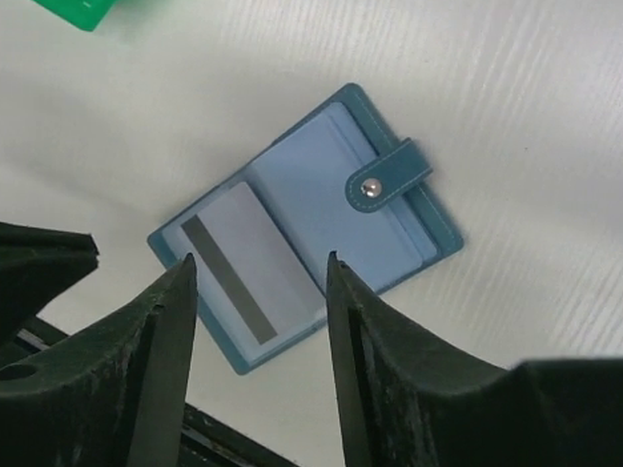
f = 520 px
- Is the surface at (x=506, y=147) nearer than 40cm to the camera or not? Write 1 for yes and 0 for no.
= 1
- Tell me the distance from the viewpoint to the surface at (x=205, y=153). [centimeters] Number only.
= 31.3
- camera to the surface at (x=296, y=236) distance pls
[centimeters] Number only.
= 30.2
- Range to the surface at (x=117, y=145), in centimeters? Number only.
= 33.4
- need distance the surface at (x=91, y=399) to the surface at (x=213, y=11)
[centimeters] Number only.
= 26.9
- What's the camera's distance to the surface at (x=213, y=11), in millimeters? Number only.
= 292
